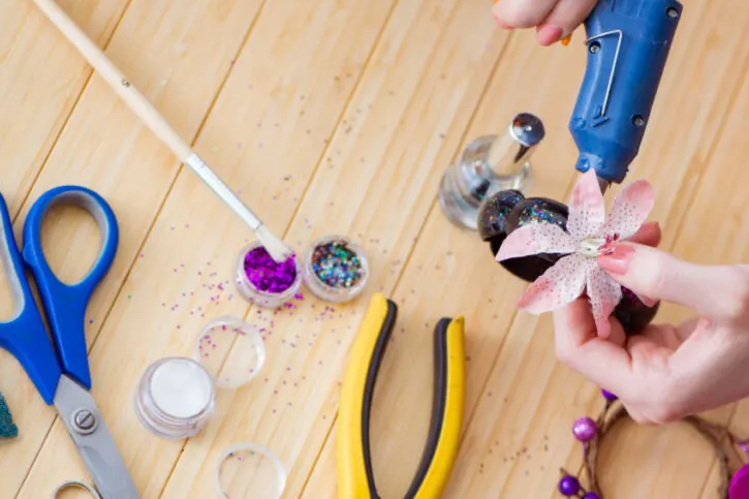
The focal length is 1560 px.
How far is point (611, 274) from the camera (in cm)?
58.0
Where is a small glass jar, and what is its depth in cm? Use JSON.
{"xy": [176, 398], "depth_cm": 67.2}
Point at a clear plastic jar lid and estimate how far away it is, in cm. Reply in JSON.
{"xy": [230, 351], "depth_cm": 68.8}
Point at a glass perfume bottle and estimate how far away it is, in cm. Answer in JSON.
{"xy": [490, 169], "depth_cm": 69.9}
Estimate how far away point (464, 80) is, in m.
0.73
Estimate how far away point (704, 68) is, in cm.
75.5
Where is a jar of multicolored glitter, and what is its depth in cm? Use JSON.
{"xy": [335, 269], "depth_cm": 69.8}
